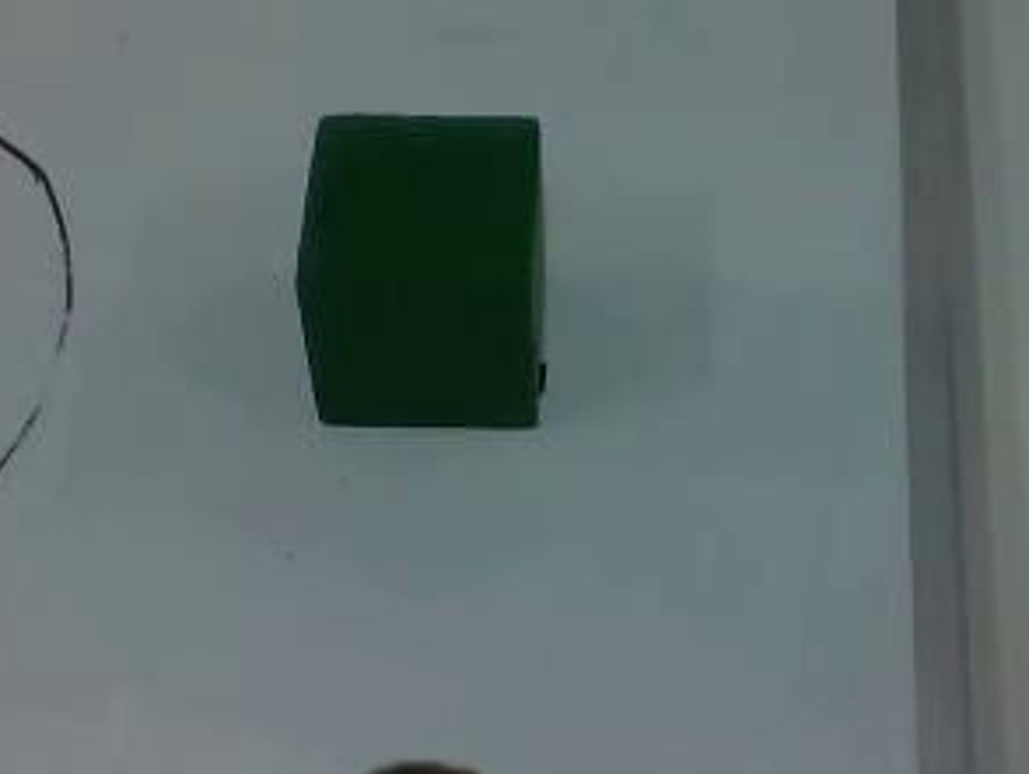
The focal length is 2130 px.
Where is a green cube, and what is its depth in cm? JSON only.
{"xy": [425, 218], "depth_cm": 43.7}
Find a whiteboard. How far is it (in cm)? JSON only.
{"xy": [29, 761], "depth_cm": 42.1}
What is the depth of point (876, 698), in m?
0.422
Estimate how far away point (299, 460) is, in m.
0.465
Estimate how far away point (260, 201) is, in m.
0.516
